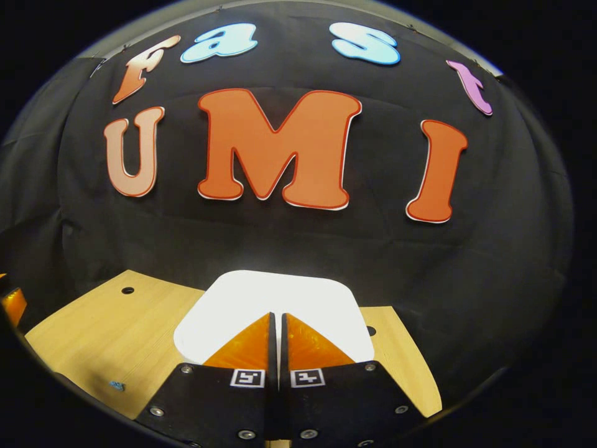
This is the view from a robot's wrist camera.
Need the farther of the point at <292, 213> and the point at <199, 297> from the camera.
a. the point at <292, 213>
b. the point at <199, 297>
b
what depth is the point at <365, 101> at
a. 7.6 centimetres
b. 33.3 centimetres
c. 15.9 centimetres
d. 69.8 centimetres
b
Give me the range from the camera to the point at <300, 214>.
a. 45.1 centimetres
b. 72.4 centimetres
a
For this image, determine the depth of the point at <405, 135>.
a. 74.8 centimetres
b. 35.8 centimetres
b
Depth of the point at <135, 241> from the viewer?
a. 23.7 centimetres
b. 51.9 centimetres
b
